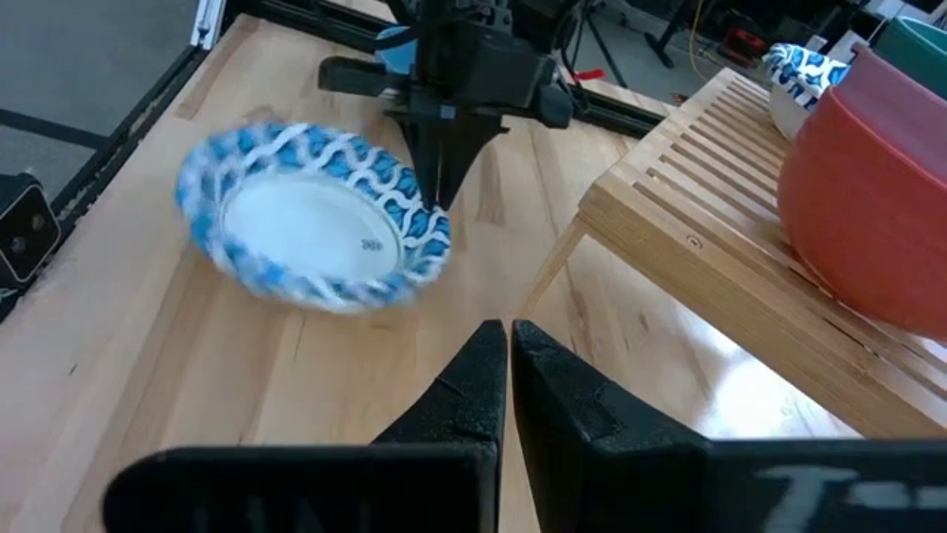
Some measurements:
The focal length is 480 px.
**Within the frame, could more equal-width items be lined up side by side to the left of the patterned bowl @ (314, 224) than to its right?**
No

**If the image were mistakenly rotated a full 360 degrees, which side of centre would the red bowl @ (863, 200) land on, right or left?**
Right

**To drag the red bowl @ (863, 200) toward the centre of the photo, which way should it be pulled, left or right?**
Left

